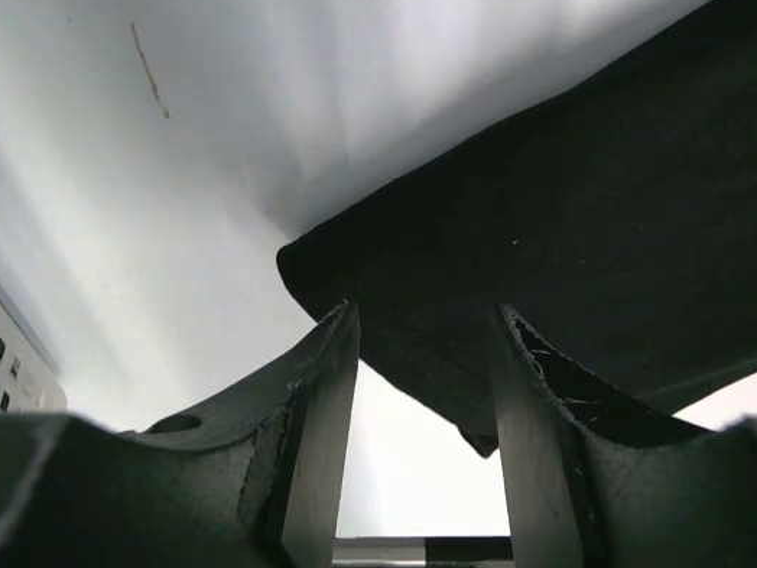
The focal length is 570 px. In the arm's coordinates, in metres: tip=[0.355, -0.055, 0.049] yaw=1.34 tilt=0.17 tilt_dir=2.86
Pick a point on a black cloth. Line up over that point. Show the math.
Black cloth: pixel (678, 216)
Going straight down, the gripper lands at: (421, 246)
Gap right in the picture ≈ 0.076 m
Gap up in the picture ≈ 0.011 m
Picture right, in the arm's axes = (cos(yaw), sin(yaw)) = (cos(1.34), sin(1.34)) = (0.229, 0.973)
Picture up, in the arm's axes = (-sin(yaw), cos(yaw)) = (-0.973, 0.229)
Move = gap right × picture right + gap up × picture up = 0.076 × (0.229, 0.973) + 0.011 × (-0.973, 0.229) = (0.007, 0.076) m
Target = tip + move = (0.355, -0.055) + (0.007, 0.076) = (0.362, 0.021) m
Length of the move = √(0.007² + 0.076²) = 0.076 m
Already lined up (within 0.02 m)? 0.076 ≥ 0.02, so no
